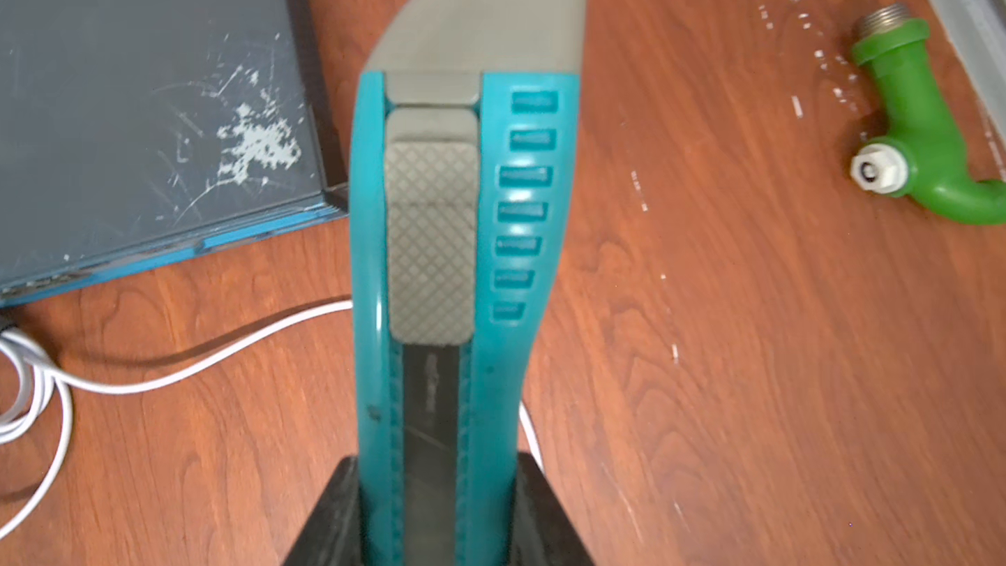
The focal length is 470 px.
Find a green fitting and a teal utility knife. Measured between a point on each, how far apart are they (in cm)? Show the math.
Green fitting: at (910, 162), depth ≈ 21.6 cm
Teal utility knife: at (464, 139), depth ≈ 6.8 cm
Difference in the image plane ≈ 21.4 cm
Depth difference = 21.6 − 6.8 = 14.8 cm
Total distance = √(difference in the image plane² + depth difference²) = √(21.4² + 14.8²) = 26.0 cm
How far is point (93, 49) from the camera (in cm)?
24.3
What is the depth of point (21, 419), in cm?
26.2
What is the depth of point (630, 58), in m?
0.261
